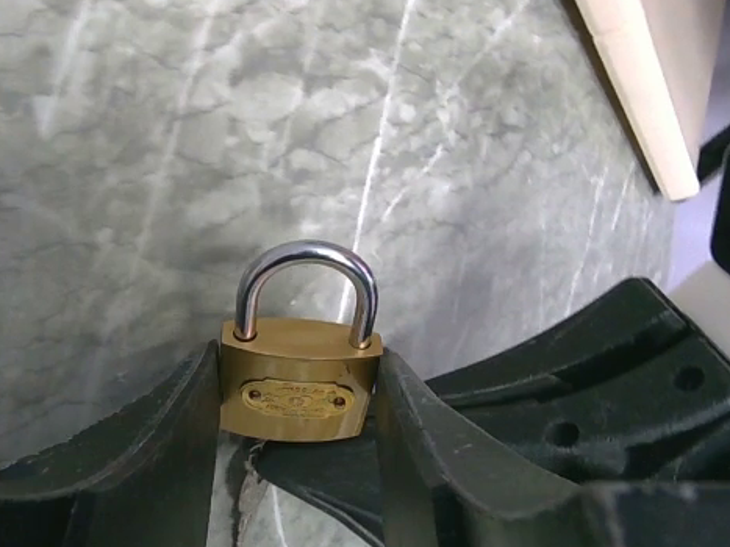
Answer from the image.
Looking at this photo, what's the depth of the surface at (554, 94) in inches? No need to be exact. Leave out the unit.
13
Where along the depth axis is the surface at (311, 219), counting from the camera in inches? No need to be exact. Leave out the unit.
7
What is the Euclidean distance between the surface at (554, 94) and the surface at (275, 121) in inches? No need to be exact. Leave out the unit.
8
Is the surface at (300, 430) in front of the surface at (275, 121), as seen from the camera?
Yes.
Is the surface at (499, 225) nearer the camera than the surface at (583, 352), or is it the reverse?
surface at (583, 352)
